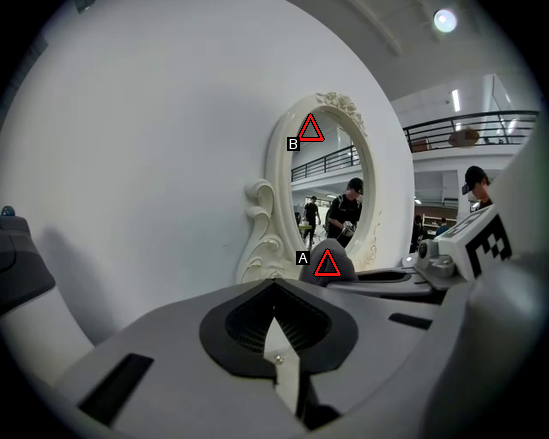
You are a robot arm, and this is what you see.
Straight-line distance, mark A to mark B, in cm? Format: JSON {"value_cm": 40.4}
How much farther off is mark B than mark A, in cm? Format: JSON {"value_cm": 21.9}
